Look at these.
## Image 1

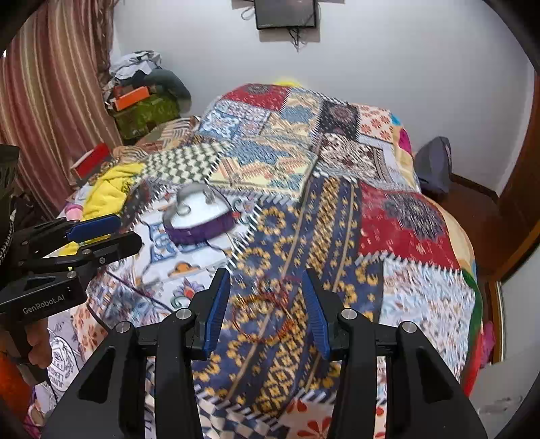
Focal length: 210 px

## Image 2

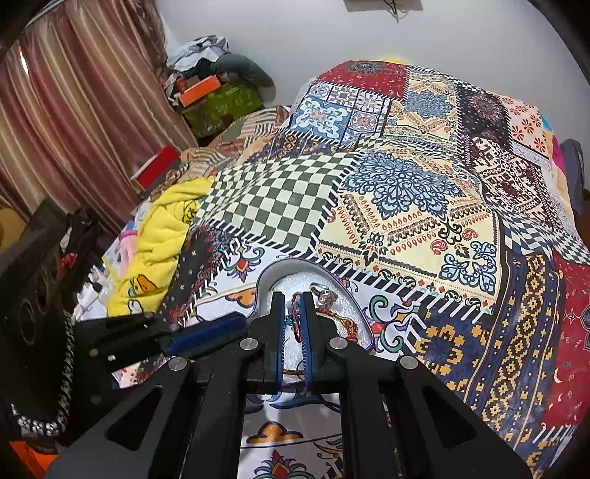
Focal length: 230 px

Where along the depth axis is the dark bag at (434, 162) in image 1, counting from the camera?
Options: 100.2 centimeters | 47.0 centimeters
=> 100.2 centimeters
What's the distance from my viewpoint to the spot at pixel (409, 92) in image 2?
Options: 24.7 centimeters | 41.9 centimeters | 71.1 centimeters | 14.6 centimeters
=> 41.9 centimeters
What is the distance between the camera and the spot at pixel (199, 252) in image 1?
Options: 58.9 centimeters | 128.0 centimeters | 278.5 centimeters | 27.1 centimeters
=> 27.1 centimeters
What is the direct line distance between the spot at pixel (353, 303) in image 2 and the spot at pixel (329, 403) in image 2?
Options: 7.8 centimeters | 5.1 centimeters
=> 7.8 centimeters
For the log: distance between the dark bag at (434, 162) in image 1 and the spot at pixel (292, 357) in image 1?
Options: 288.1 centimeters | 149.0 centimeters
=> 149.0 centimeters
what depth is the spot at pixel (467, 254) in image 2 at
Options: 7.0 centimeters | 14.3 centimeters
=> 14.3 centimeters
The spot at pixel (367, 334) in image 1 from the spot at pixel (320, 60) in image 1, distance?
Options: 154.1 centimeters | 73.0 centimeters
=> 154.1 centimeters
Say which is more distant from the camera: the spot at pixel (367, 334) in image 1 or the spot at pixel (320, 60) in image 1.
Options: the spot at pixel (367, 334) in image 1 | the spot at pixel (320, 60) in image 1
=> the spot at pixel (320, 60) in image 1
